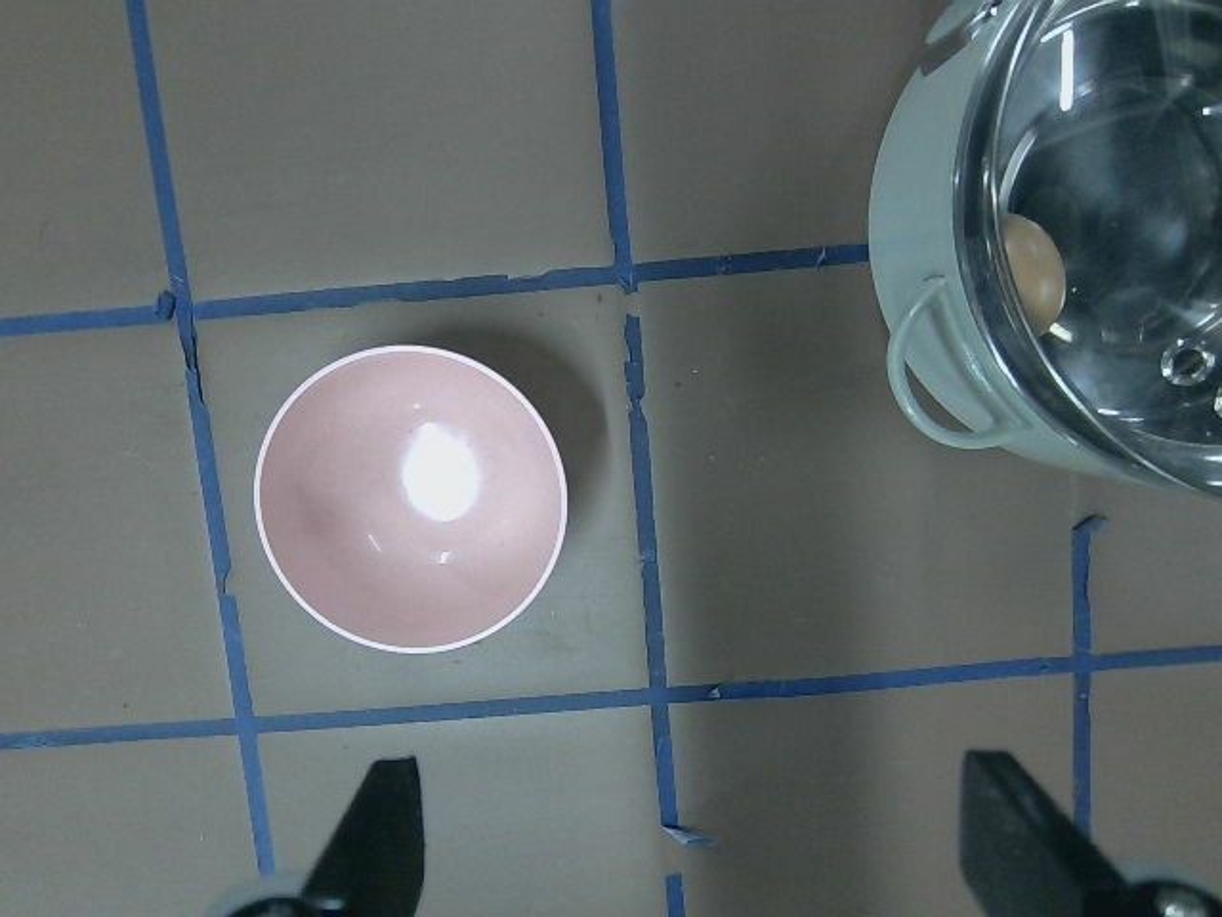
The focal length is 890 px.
**Vertically in the frame, which direction is the bowl at pixel (413, 495) from the egg: down or up?**
down

**I'm trying to figure out the layout here. Is the bowl at pixel (413, 495) on the left or the right of the egg in the photo?**
left

**is the bowl at pixel (413, 495) more than 7 inches across**
no

